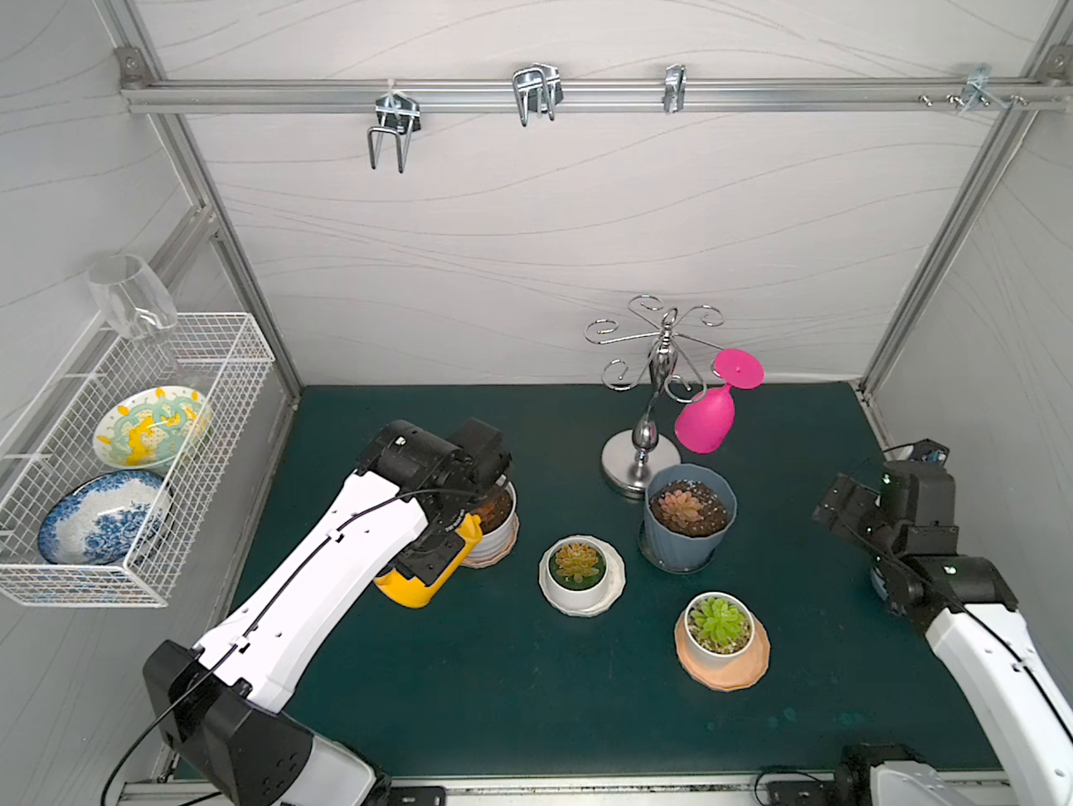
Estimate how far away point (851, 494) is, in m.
0.732
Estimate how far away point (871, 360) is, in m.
1.236
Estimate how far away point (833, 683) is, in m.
0.861
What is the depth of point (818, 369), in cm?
127.7
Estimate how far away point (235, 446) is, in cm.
72.6
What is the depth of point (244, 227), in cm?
100.1
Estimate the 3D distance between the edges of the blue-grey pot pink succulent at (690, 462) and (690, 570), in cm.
16.9
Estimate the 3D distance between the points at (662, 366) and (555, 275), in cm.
29.7
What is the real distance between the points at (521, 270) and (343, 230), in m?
0.302
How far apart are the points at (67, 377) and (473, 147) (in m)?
0.597
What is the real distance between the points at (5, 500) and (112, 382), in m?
0.188
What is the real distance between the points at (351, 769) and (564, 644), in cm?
36.5
